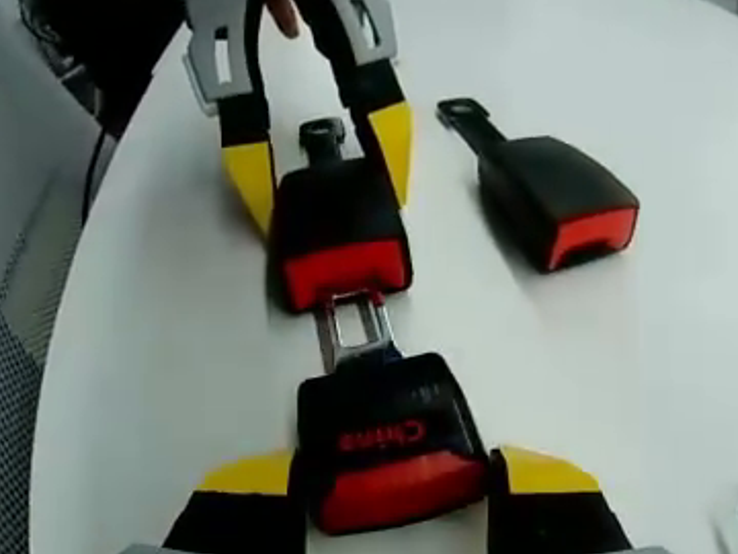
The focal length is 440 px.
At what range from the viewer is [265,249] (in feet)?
0.699

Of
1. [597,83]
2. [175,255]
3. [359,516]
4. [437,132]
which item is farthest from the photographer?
[597,83]

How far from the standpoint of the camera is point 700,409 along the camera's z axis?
0.430 feet

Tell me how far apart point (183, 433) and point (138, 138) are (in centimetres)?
28.6

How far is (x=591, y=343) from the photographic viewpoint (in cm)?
16.0

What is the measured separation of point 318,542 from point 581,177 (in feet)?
0.607

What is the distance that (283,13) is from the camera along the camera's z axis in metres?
0.221

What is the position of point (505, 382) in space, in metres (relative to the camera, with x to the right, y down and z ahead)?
(0.051, 0.040, 0.153)

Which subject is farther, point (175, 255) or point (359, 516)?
point (175, 255)

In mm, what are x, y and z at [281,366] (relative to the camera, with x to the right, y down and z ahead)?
(-34, 35, 167)

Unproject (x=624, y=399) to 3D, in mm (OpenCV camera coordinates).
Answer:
(97, 47, 141)

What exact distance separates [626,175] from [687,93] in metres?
0.227

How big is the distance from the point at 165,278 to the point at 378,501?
0.156 meters

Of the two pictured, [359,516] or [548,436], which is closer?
[359,516]

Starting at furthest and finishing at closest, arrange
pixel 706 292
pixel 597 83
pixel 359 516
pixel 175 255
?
pixel 597 83 > pixel 175 255 > pixel 706 292 > pixel 359 516

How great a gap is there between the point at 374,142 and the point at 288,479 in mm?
159

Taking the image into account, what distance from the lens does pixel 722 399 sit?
132mm

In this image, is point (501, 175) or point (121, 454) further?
point (501, 175)

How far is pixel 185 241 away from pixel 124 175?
0.388ft

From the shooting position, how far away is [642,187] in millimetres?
227

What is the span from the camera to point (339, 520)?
109 mm

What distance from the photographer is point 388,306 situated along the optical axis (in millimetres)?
182

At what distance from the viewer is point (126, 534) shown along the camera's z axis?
11.9 cm
